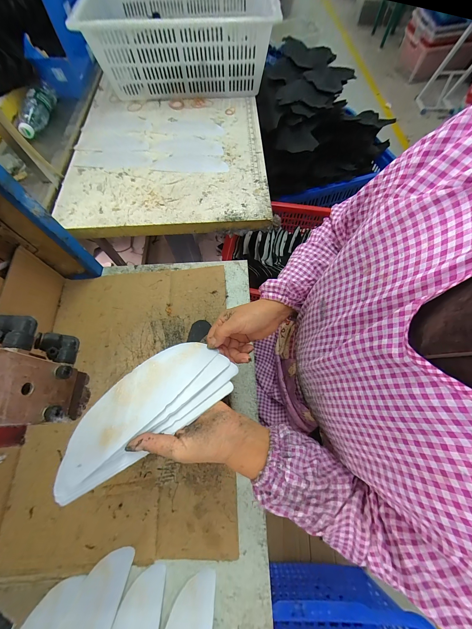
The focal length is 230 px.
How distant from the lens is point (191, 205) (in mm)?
551

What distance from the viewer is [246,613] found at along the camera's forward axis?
1.141 ft

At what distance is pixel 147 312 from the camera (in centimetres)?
52.1

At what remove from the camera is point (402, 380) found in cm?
19.5

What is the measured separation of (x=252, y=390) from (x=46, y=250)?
52.8 centimetres

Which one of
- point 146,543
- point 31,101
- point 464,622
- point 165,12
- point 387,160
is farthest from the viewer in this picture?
point 387,160

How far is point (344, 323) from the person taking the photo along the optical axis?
0.261 metres

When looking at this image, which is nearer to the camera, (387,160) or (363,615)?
(363,615)

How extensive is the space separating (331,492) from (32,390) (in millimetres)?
309

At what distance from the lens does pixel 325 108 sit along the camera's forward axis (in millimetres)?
817

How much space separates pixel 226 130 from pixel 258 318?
65.7 cm

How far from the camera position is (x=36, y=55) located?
670mm

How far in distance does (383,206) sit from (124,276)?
53.7 cm

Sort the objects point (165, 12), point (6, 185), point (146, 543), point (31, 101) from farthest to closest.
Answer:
point (31, 101) > point (165, 12) > point (146, 543) > point (6, 185)

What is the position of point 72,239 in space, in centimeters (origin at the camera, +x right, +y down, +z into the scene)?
(-34.0, -15.6, 47.3)

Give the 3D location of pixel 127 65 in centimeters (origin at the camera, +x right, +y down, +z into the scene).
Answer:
(-30.1, -69.3, 61.7)

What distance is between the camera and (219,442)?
0.268 m

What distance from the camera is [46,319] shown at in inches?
20.16

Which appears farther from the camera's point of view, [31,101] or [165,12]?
[31,101]

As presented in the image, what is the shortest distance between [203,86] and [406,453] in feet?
3.351

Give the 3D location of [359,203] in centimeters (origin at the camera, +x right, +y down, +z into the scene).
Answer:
(16.5, -14.9, 30.1)

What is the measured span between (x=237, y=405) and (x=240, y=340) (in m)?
0.147

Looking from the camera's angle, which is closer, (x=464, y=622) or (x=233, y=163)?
(x=464, y=622)
